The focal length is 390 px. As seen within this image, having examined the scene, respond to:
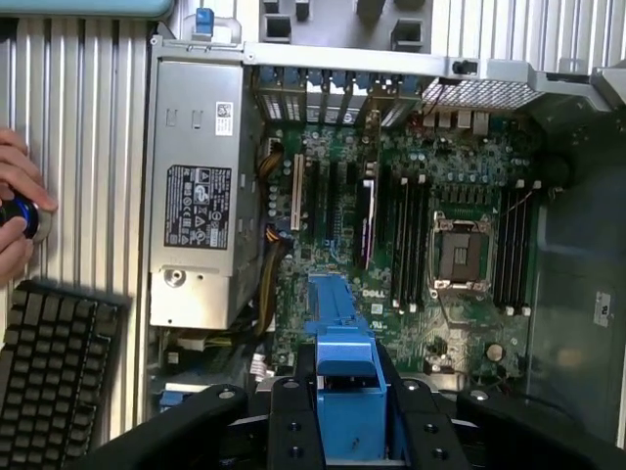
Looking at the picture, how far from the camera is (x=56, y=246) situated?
47.4 centimetres

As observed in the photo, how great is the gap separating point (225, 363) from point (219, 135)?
0.718 ft

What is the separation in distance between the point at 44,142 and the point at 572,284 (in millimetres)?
628

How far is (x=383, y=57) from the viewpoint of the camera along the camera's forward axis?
11.67 inches

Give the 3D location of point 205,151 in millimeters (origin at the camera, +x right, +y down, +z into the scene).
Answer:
(-84, -69, 301)

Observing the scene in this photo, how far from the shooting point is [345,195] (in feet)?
1.488

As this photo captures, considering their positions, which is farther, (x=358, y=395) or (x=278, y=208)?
(x=278, y=208)

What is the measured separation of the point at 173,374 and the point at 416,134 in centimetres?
36.2

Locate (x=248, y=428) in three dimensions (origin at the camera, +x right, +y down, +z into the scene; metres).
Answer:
(-0.016, 0.048, 0.097)

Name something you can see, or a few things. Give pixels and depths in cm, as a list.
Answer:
- motherboard (412, 246): 44.9 cm

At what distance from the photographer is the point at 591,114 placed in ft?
1.086

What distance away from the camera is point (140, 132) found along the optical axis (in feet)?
1.533

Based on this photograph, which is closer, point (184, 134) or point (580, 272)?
point (184, 134)

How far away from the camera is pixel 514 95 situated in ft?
1.139

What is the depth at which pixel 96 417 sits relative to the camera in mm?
463

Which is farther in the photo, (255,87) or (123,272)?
(123,272)

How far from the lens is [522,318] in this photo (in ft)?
1.521

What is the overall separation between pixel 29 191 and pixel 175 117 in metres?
0.267
